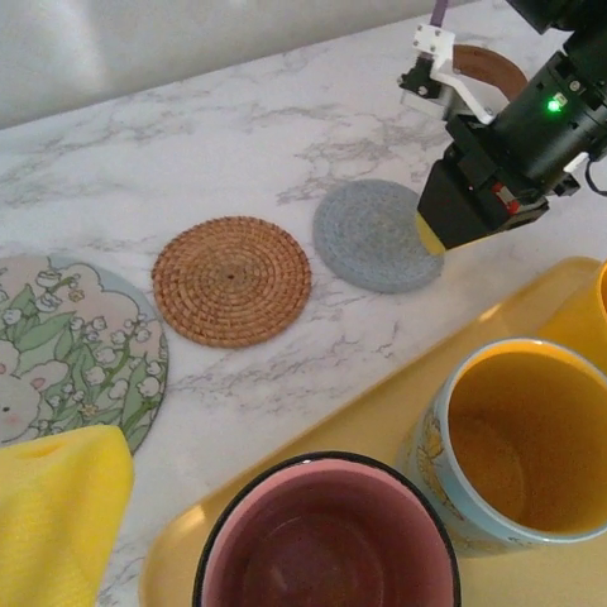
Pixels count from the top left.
### Tell me: the brown woven coaster at pixel (233, 275) or the yellow tray at pixel (601, 572), which is nearer the camera?
the yellow tray

### Is the pink cup at pixel (329, 530) or the floral coaster at pixel (70, 347) the nearer one?
the pink cup

### I'm about to grab the brown woven coaster at pixel (233, 275). How wide is it (inches)?
4.2 inches

